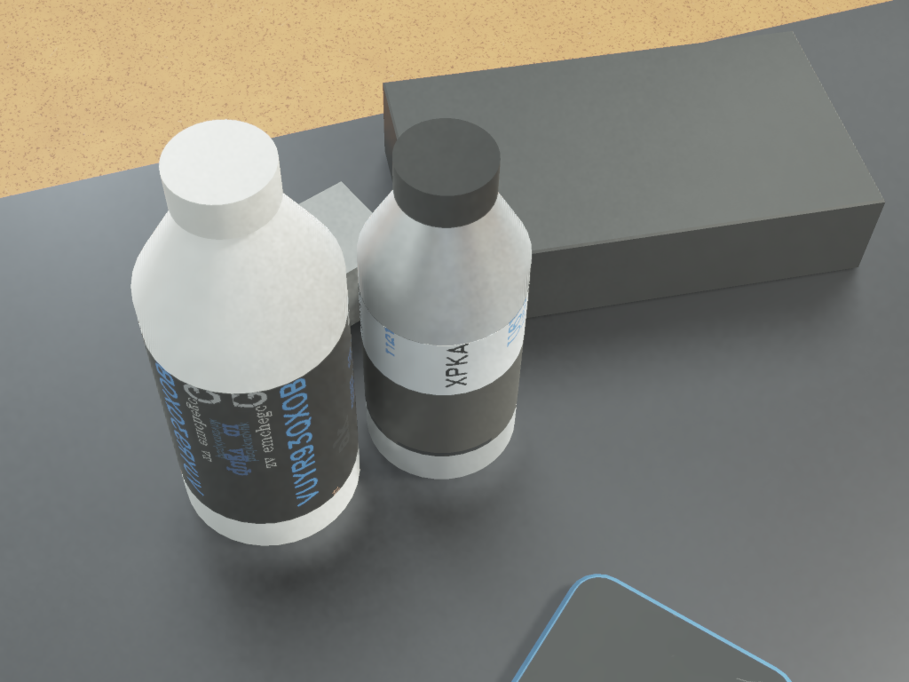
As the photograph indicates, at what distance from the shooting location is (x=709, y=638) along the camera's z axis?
1.341 ft

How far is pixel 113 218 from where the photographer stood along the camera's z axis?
1.703 ft

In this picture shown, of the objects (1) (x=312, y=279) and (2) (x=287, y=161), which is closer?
(1) (x=312, y=279)

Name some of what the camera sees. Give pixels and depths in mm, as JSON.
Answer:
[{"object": "bottle", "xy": [248, 339], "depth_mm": 349}]

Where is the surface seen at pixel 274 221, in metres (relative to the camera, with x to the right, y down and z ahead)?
(-0.047, -0.031, 0.343)

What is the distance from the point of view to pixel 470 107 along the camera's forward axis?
0.51 metres

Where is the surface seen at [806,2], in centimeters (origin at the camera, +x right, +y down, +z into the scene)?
(47.5, -45.7, 176.8)

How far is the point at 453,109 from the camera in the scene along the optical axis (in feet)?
1.65

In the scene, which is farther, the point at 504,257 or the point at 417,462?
the point at 417,462

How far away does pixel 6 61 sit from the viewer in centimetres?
166.6

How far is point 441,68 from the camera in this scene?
65.92 inches

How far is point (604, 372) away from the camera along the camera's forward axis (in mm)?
479

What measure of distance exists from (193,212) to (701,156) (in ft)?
0.76

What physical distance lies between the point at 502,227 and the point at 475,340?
0.04 m

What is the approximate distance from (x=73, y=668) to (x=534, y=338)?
0.647ft

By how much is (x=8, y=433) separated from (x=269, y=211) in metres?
0.18

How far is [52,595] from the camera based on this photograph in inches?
16.61

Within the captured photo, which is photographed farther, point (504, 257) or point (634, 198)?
point (634, 198)
